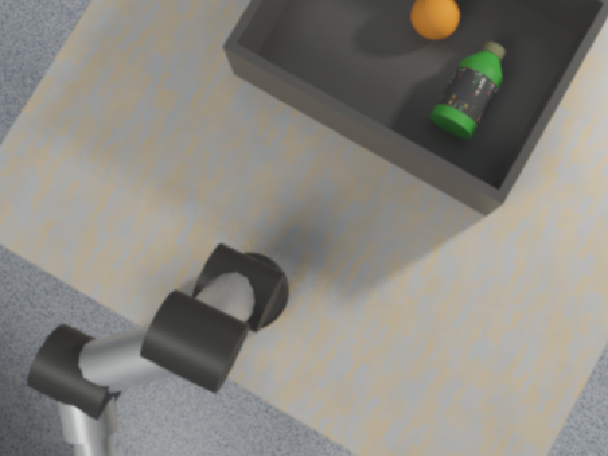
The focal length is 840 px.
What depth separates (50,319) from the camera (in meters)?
1.997

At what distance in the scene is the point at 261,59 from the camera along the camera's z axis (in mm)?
1048

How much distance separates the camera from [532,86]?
1.148 m

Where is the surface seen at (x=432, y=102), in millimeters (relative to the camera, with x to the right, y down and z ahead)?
(178, -173, 1151)

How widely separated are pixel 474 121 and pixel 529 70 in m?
0.131

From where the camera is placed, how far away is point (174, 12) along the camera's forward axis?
3.886ft

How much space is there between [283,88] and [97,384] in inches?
17.21

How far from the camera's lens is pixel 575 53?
104.5 centimetres

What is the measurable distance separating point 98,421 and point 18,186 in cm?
40.6

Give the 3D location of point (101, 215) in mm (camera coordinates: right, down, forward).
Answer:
(-277, -17, 1157)

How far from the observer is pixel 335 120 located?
1088 mm

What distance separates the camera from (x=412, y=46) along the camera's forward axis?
116.1cm

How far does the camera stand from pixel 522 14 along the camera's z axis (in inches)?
45.66

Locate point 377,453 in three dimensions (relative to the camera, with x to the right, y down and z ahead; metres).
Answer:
(0.097, 0.298, 1.105)

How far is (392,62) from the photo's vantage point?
45.67 inches

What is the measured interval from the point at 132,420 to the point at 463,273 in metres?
1.106
